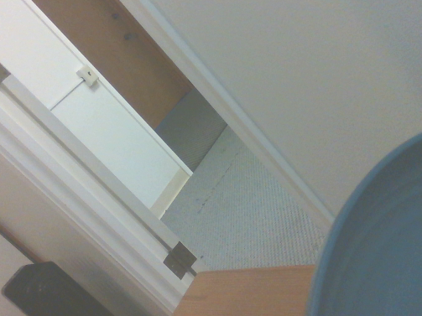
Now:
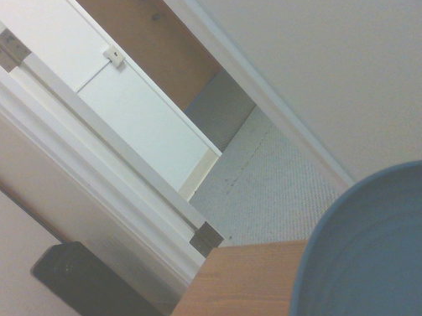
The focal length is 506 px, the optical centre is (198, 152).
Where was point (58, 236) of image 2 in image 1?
[29, 256]
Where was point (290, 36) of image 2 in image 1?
[270, 75]
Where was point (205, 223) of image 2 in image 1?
[179, 243]
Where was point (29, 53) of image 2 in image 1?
[8, 74]
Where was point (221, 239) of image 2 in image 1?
[195, 259]
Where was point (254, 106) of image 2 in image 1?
[225, 126]
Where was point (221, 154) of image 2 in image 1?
[191, 174]
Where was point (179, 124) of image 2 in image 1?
[151, 143]
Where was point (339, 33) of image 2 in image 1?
[314, 75]
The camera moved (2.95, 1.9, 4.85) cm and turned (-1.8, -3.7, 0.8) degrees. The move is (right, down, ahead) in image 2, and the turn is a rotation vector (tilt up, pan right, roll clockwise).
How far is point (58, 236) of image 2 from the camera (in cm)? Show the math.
Same point in image 1: (29, 256)
Lens distortion: small
Without the rotation = (29, 256) rotated by (1.8, 3.7, -0.8) degrees = (67, 240)
Disparity in x = 67 − 58 = 9 px, too small to triangulate
Depth ≈ 200.0 cm
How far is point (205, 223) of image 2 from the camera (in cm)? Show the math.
Same point in image 1: (179, 243)
Lens distortion: small
Without the rotation = (179, 243) rotated by (1.8, 3.7, -0.8) degrees = (213, 227)
Disparity in x = 213 − 205 = 8 px, too small to triangulate
Depth ≈ 175.5 cm
